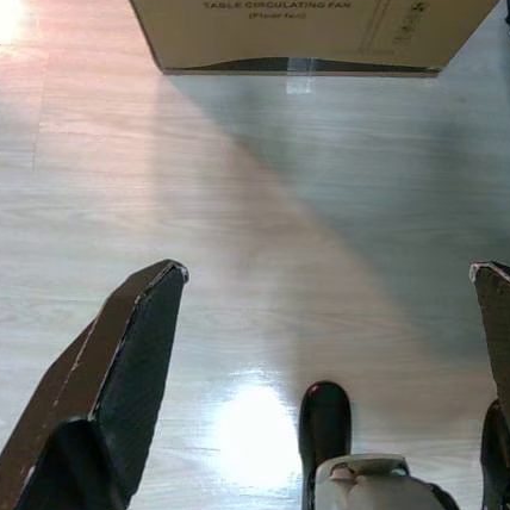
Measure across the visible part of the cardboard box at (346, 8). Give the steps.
True size ≈ 39.7 cm
Edge pixels: (132, 8), (492, 8)
Apparent size = 492 - 132 = 360 px
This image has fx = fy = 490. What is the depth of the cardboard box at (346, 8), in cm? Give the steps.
Distance = focal length * true size / apparent size = 490 * 39.7 / 360 = 54.0 cm
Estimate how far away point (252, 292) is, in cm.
65.5
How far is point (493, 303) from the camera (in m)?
0.102
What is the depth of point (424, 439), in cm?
61.9
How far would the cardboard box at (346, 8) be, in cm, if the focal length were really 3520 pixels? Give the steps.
Distance = focal length * true size / apparent size = 3520 * 39.7 / 360 = 388.2 cm
